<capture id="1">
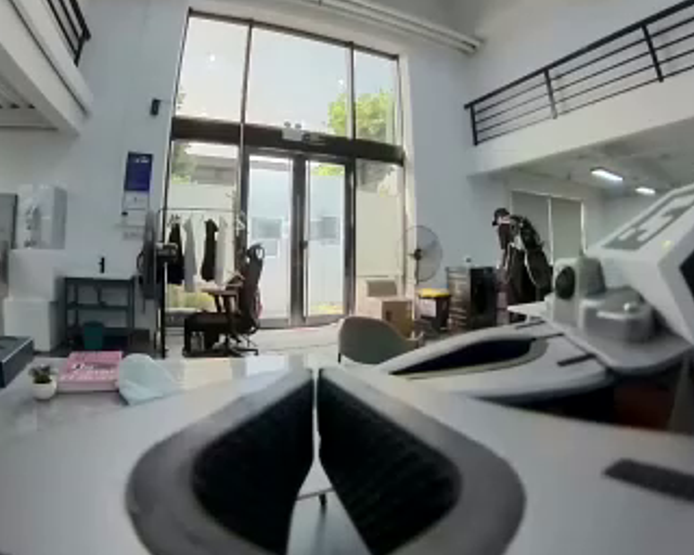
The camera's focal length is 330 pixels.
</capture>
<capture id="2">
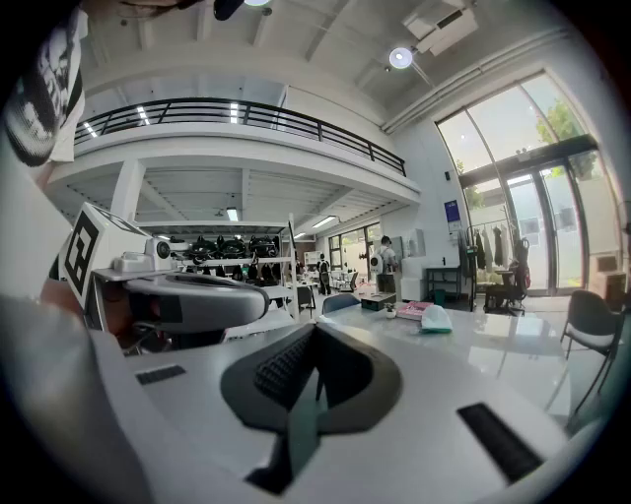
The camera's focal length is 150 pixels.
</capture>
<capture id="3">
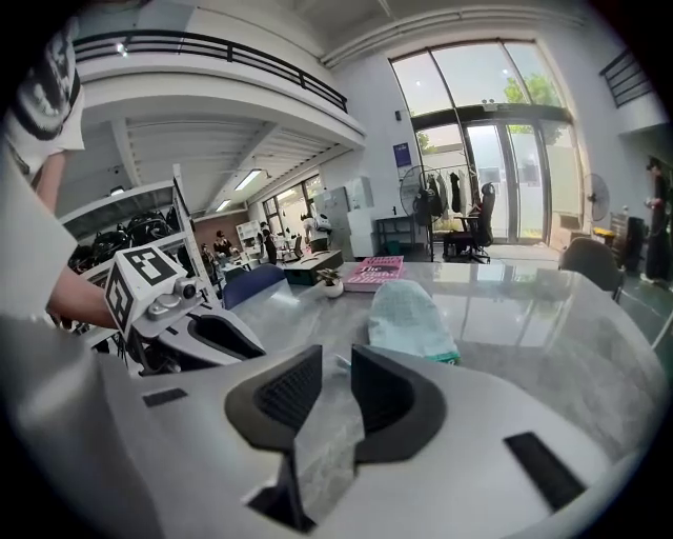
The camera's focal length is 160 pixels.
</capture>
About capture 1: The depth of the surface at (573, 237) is 5.36 m.
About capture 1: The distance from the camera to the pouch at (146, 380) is 0.74 m.
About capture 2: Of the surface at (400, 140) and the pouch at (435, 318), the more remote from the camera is the surface at (400, 140).
